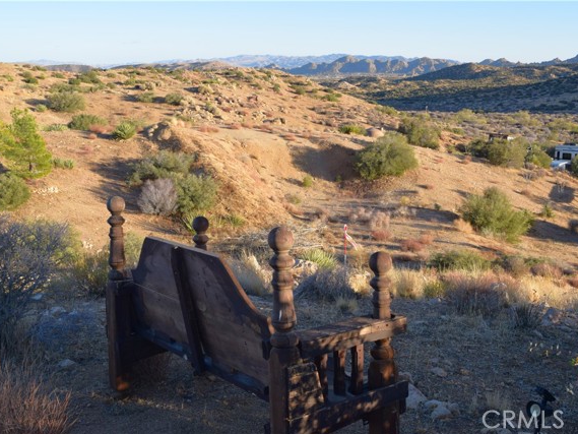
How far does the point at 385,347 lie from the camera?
3527 mm

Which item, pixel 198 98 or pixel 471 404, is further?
pixel 198 98

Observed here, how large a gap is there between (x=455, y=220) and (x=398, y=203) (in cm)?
214

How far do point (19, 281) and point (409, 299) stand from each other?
4.91 metres

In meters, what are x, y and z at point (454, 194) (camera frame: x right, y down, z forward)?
(6.25, -0.84, 22.65)

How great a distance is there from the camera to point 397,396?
11.8 feet

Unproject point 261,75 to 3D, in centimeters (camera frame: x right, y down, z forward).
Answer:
(-252, -1300, 5550)

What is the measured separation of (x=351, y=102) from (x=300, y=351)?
46.1 meters

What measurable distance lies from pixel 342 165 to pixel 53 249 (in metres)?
19.1

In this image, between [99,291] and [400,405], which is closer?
[400,405]

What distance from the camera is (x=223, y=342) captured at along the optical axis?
12.3 ft

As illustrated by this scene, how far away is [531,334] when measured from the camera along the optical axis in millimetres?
6355

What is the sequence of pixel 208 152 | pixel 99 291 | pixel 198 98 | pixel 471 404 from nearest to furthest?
pixel 471 404, pixel 99 291, pixel 208 152, pixel 198 98

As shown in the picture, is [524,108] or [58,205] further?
[524,108]

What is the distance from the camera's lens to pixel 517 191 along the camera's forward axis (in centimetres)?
2490

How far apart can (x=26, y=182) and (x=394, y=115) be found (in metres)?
32.5

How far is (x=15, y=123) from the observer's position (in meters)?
17.0

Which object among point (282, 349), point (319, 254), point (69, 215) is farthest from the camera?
point (69, 215)

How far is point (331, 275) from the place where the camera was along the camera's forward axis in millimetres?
8150

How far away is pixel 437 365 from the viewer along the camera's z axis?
5.57m

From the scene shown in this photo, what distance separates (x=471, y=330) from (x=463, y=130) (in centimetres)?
4191

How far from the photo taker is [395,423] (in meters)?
3.64

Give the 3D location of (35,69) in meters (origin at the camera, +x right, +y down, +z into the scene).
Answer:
(-19.56, -11.35, 46.62)
